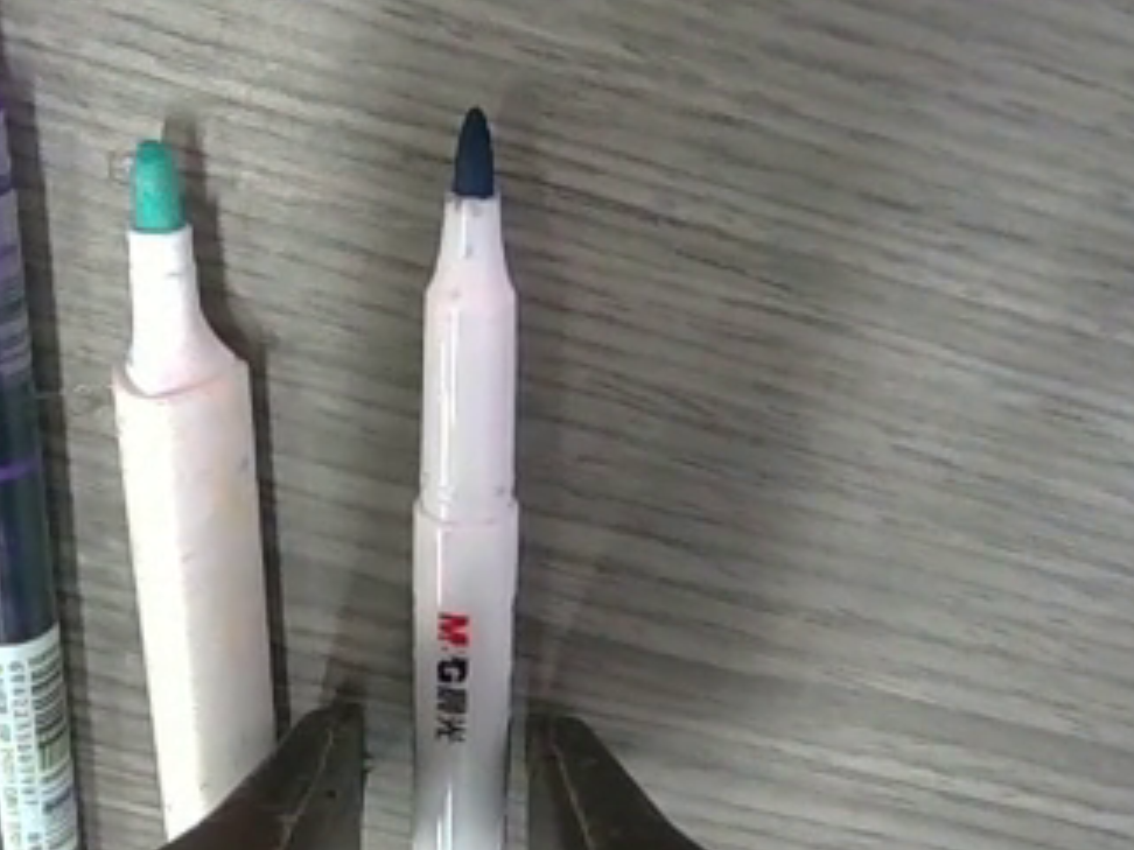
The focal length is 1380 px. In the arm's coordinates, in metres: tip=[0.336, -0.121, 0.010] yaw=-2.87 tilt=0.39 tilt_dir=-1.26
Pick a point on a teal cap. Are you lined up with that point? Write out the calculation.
Teal cap: at (155, 204)
Spot straight below the gripper: (440, 743)
Error right in the picture ≈ -0.023 m
Error up in the picture ≈ 0.059 m
Picture right, in the arm's axes = (cos(yaw), sin(yaw)) = (cos(-2.87), sin(-2.87)) = (-0.963, -0.268)
Picture up, in the arm's axes = (-sin(yaw), cos(yaw)) = (0.268, -0.963)
Move = error right * picture right + error up * picture up = -0.023 * (-0.963, -0.268) + 0.059 * (0.268, -0.963) = (0.038, -0.051) m
Target = tip + move = (0.336, -0.121) + (0.038, -0.051) = (0.374, -0.172) m
Distance to move = sqrt(0.038^2 + (-0.051)^2) = 0.064 m
Lined up (within 0.02 m)? 0.064 >= 0.02, so no
